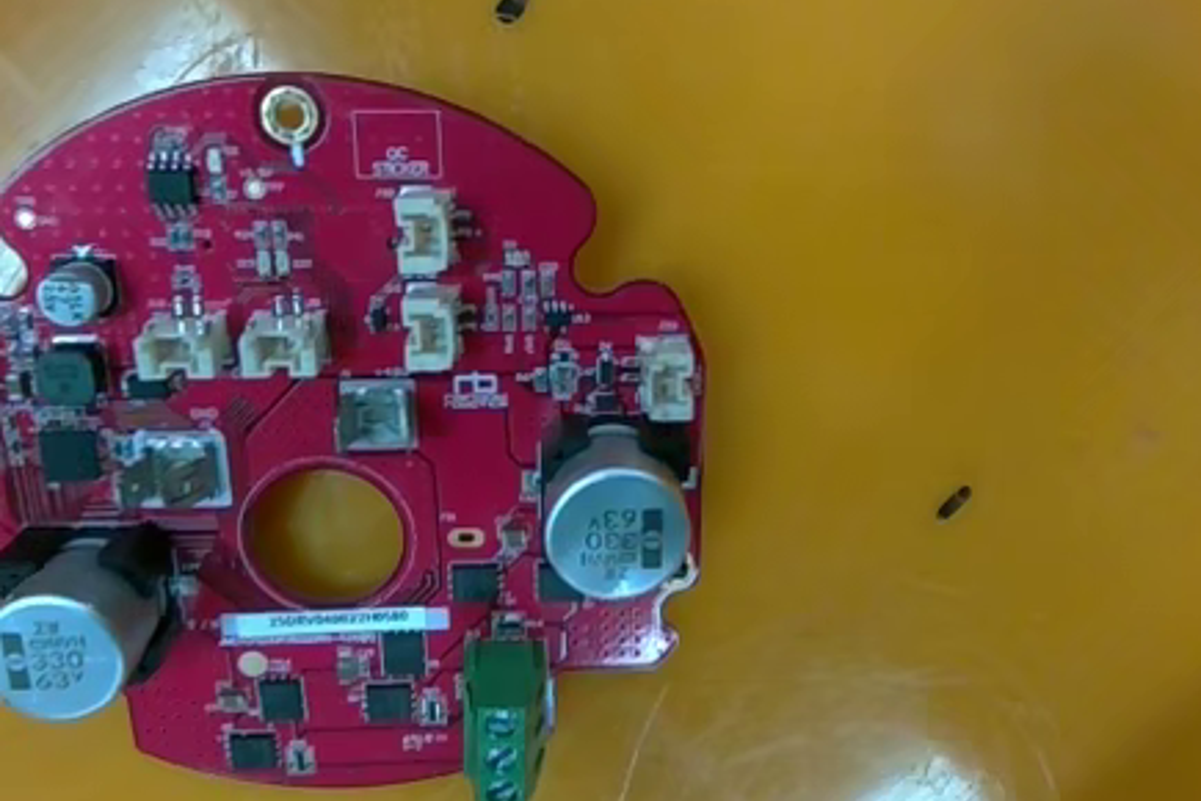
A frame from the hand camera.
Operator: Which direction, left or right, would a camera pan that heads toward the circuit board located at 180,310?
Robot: left
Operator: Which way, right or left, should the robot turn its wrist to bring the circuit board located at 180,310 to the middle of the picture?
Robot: left
